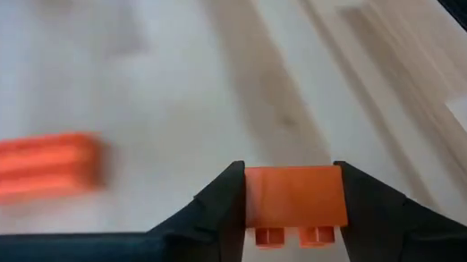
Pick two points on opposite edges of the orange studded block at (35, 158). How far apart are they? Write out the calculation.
Physical span ≈ 3.3 cm
Opposite edges: (34, 136), (39, 197)
Span in pixels = √((39 - 34)² + (197 - 136)²) = 61 px
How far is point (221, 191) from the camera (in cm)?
8.0
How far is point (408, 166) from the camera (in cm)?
16.0
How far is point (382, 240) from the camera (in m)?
0.07
